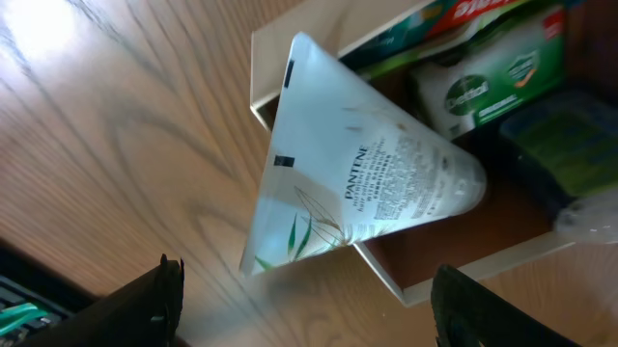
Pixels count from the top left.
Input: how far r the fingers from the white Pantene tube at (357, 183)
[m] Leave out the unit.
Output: 0.043
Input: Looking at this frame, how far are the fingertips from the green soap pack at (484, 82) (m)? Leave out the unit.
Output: 0.165
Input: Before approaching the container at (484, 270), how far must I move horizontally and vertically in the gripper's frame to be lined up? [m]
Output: 0.121 right / 0.078 down
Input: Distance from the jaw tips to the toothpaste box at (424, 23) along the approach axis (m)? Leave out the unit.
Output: 0.124
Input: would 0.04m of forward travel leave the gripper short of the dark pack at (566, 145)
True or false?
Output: True.
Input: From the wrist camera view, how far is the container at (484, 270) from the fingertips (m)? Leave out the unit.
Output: 0.172
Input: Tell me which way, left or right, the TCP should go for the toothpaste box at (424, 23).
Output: right
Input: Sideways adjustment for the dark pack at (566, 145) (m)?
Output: 0.157 right
